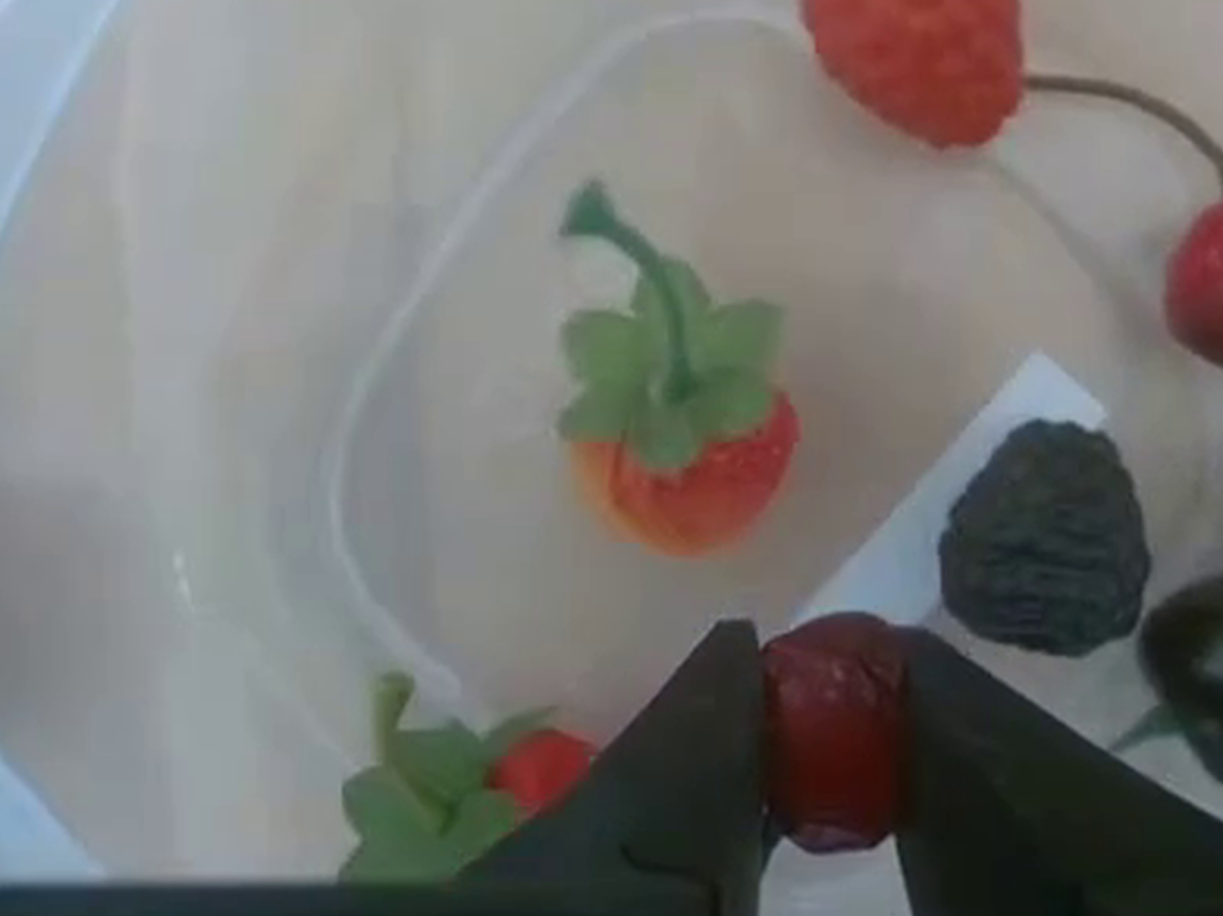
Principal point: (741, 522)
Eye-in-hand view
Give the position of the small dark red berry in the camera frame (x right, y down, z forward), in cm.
(0.8, 1.8, 9.3)

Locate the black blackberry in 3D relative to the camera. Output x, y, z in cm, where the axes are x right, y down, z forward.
(3.5, 0.2, 12.1)

